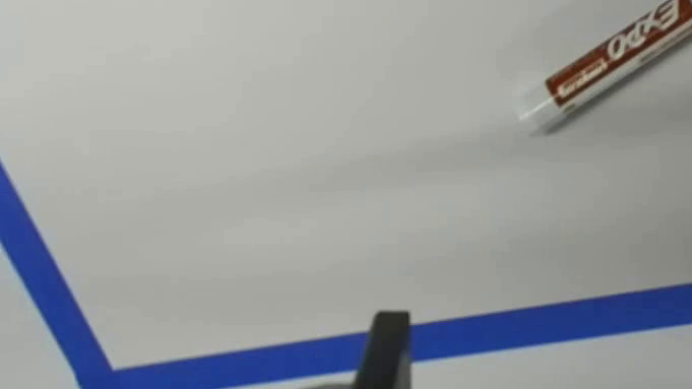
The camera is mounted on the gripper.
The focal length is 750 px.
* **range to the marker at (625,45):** 0.290 metres
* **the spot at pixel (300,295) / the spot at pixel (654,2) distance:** 0.213 metres
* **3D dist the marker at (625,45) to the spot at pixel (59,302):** 0.306 metres
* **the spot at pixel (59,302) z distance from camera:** 0.410 metres
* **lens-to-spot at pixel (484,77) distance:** 0.315 metres
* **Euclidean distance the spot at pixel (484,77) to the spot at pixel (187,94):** 0.130 metres
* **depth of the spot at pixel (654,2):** 0.288 metres
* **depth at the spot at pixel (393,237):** 0.355 metres
